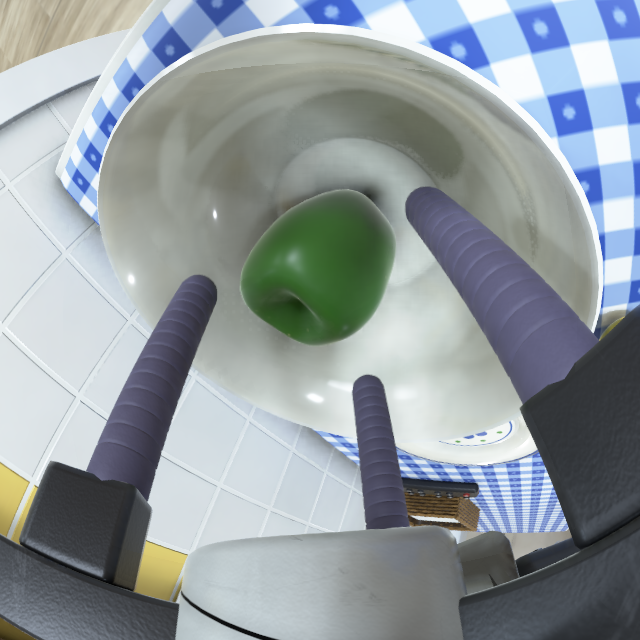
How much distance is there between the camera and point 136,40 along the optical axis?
126 mm

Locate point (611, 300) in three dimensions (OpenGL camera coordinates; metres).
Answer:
(0.203, 0.014, -0.164)

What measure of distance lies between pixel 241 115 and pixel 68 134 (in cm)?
29.9

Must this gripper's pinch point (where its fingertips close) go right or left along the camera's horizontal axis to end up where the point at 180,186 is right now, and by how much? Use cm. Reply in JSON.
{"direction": "left", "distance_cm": 7.8}

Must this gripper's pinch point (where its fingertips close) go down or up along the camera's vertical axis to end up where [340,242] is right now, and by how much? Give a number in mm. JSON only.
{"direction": "up", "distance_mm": 21}

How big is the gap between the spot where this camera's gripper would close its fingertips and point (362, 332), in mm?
98

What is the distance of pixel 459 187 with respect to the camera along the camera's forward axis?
14.1 centimetres

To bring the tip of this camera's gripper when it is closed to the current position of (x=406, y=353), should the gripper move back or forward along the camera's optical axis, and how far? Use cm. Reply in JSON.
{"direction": "forward", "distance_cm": 7.7}

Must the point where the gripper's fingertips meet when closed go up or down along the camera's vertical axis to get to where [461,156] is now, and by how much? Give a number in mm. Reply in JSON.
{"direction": "up", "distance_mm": 63}

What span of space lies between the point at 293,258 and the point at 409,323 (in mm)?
119

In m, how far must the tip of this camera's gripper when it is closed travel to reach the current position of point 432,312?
0.093

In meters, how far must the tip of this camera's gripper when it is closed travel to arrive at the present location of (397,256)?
0.077

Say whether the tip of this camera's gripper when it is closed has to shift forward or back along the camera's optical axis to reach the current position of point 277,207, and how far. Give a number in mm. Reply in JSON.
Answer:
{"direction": "forward", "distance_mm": 55}

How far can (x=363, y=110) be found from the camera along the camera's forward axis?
0.124 meters

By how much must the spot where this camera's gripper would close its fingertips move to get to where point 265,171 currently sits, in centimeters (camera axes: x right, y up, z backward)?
(-3.5, 7.5, -3.1)

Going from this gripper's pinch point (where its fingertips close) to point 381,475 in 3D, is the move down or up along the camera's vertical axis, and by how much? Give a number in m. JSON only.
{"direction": "down", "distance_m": 0.071}

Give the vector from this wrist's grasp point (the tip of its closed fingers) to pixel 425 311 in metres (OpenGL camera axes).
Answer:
(0.065, -0.004, -0.066)

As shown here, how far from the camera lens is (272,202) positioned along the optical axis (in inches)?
7.58

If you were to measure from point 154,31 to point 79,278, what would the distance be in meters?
0.240

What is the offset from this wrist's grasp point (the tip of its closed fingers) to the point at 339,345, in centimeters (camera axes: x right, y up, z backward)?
(1.0, -2.8, -9.8)
